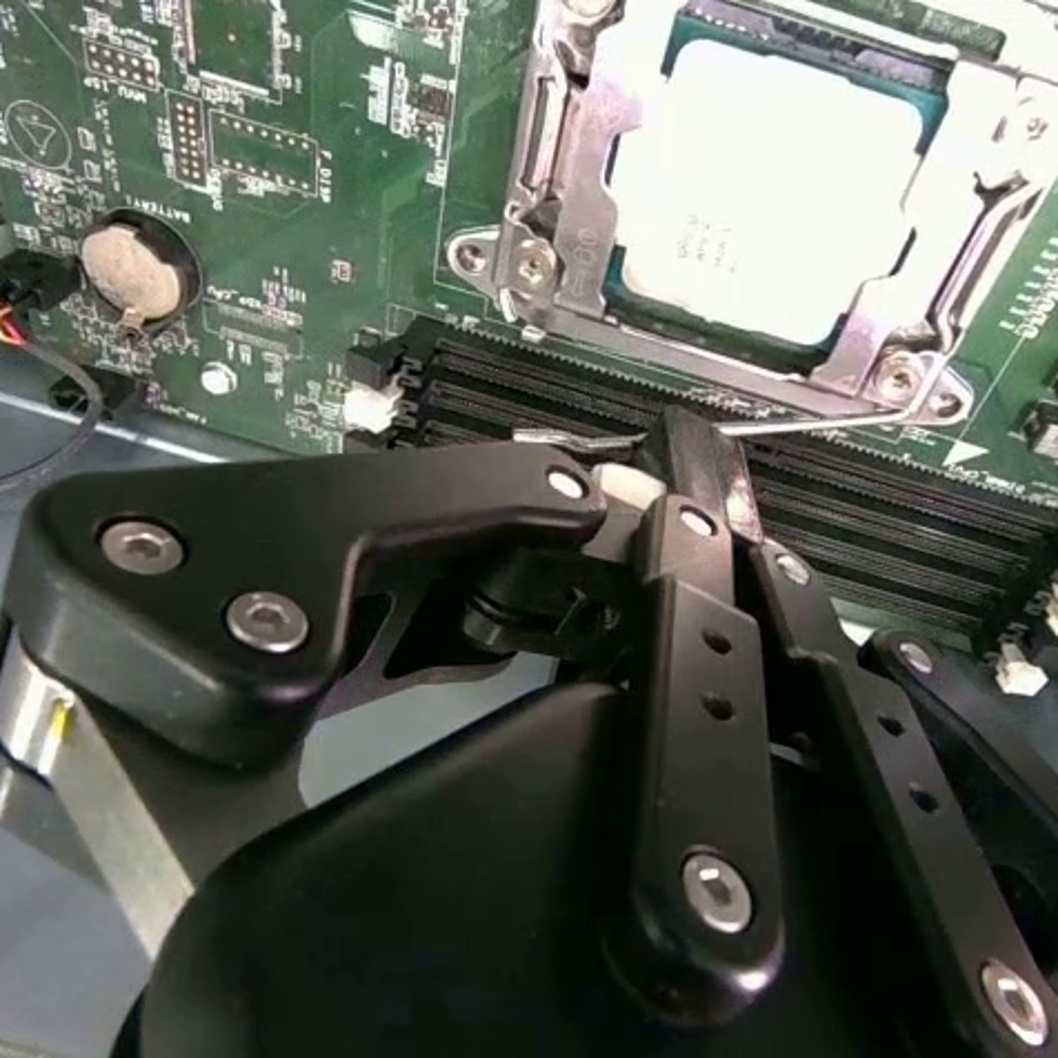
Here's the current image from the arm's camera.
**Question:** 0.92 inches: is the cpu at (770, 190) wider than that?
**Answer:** Yep

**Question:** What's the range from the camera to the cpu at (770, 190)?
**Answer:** 14.2 centimetres

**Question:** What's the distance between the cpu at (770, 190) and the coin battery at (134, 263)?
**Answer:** 12.4 centimetres

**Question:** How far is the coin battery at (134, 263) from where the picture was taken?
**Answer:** 17.3 centimetres

